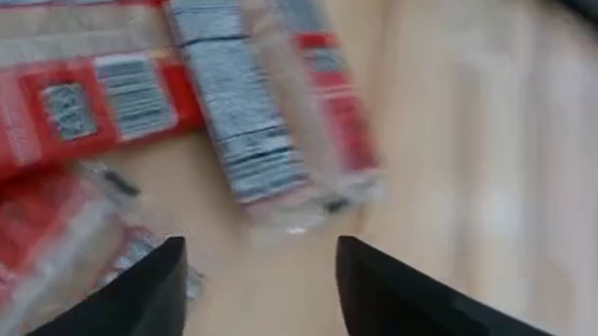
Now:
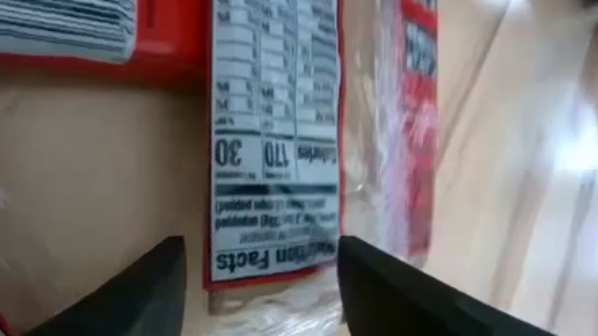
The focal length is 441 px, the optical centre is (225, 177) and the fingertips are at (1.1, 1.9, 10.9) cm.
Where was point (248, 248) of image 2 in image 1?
[254, 186]
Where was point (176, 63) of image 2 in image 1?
[192, 119]
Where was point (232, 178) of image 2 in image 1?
[231, 158]
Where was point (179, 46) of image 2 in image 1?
[190, 112]
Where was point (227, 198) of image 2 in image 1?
[236, 167]
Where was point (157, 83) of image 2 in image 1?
[189, 131]
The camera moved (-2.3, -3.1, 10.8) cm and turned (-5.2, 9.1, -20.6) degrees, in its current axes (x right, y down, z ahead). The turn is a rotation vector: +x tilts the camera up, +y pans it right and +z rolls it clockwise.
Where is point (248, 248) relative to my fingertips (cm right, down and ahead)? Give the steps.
Match in image 1: (254, 186)
Lens distortion: small
With the camera's turn undone = (254, 186) rotated by (5.2, -9.1, 20.6) degrees = (187, 144)
Disparity in y = 144 - 248 = -104 px
Pixels from centre = 144 - 177 = -33 px
Depth = (focal length * move down - pixels from centre * move ahead) / disparity = (441 * (-3.1) - (-33) * 10.8) / (-104) = (-1367.1 - (-356.4)) / (-104) = -1010.7 / (-104) = 9.7 cm
Right of the camera = (x - centre x) * depth / focal length = (248 - 225) * 9.7 / 441 = 0.5 cm
Down from the camera = (y - centre y) * depth / focal length = (248 - 177) * 9.7 / 441 = 1.6 cm
From the fingertips = (right, down, depth) - fingertips = (0.5, 1.6, 9.7) - (1.1, 1.9, 10.9) = (-0.6, -0.3, -1.2) cm
Is that point where the fingertips would close? yes
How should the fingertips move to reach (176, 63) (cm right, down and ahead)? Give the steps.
Match in image 1: (192, 119)
Lens distortion: small, but the parallax is too slight for a reliable depth
Depth by eye: about 9.5 cm
Right of the camera = (x - centre x) * depth / focal length = (176 - 225) * 9.5 / 441 = -1.1 cm
Down from the camera = (y - centre y) * depth / focal length = (63 - 177) * 9.5 / 441 = -2.5 cm
From the fingertips = (right, down, depth) - fingertips = (-1.1, -2.5, 9.5) - (1.1, 1.9, 10.9) = (-2.2, -4.4, -1.4) cm
Is that point where the fingertips would close? no
